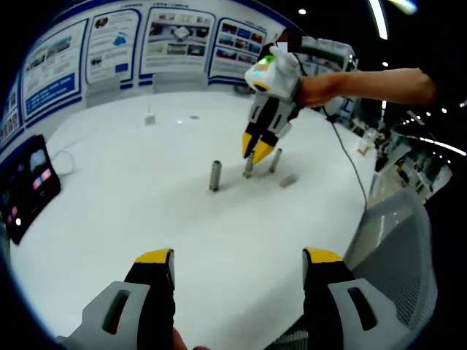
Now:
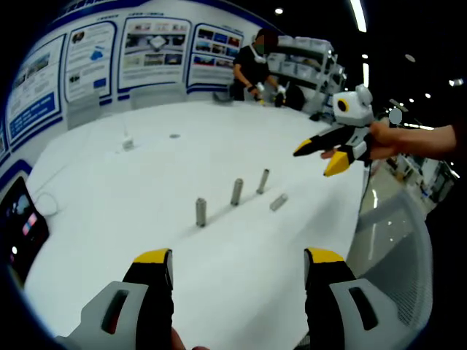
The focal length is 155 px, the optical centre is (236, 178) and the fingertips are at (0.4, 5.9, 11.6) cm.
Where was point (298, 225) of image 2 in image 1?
[305, 206]
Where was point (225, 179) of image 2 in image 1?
[239, 156]
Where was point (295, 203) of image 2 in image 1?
[304, 183]
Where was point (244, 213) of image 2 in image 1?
[255, 186]
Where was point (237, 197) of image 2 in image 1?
[249, 169]
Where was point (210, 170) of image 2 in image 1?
[226, 147]
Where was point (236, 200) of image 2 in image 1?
[249, 172]
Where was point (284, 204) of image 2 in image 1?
[294, 183]
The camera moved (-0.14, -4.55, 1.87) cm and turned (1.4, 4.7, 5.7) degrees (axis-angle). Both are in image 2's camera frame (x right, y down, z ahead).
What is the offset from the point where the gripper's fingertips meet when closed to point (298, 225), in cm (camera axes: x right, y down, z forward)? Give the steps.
Same point in image 1: (305, 206)
Lens distortion: too large to triangulate
Depth ≈ 27.2 cm
Right of the camera ≈ 11.9 cm
Down from the camera ≈ 9.0 cm
Offset = (right, down, depth) − fingertips = (11.9, 9.0, 27.2) − (0.4, 5.9, 11.6) = (11.5, 3.1, 15.6) cm
Would the fingertips close on that exact spot? no
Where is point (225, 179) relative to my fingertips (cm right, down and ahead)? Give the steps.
Same point in image 1: (239, 156)
Lens distortion: small
With the camera's turn undone = (239, 156) rotated by (-1.4, -4.7, -5.7) degrees = (224, 160)
Shift in y = 160 − 179 = -19 px
Pixels from centre = 160 − 178 = -18 px
Depth = (focal length × move down − pixels from centre × move ahead) / shift = (155 × (-4.55) − (-18) × 1.87) / (-19) = (-705.25 − (-33.66)) / (-19) = -671.59 / (-19) = 35.3 cm
Right of the camera ≈ -2.3 cm
Down from the camera ≈ 0.2 cm
Offset = (right, down, depth) − fingertips = (-2.3, 0.2, 35.3) − (0.4, 5.9, 11.6) = (-2.7, -5.7, 23.7) cm
Would the fingertips close on that exact spot? no
